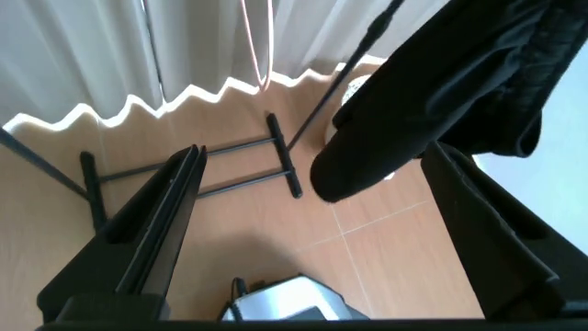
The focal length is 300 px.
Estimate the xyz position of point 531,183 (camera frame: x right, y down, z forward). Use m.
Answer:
(1.107, 0.089, 1.392)

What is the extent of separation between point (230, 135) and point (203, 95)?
0.747 feet

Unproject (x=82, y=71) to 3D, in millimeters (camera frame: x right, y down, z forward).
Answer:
(-667, -294, 946)

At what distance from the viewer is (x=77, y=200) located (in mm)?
1108

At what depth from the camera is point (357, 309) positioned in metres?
1.24

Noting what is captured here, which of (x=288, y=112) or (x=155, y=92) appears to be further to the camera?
(x=288, y=112)

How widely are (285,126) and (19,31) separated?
968 millimetres

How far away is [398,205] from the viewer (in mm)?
1481

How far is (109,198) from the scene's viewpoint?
3.733ft

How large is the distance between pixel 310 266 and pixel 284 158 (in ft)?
1.57

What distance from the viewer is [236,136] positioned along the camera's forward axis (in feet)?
4.49

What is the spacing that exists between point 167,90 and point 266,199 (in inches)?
23.56

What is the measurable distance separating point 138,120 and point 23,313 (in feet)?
2.48

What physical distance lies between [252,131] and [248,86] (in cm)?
23.1

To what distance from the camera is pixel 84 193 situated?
98.2 centimetres

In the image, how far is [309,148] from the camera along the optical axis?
4.763ft

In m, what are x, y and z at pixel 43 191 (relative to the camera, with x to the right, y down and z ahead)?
(-0.912, 0.100, 1.090)

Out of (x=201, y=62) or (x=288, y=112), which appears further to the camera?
(x=288, y=112)

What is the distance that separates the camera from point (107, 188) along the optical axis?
114.7 centimetres

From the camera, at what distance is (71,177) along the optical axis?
1.12m
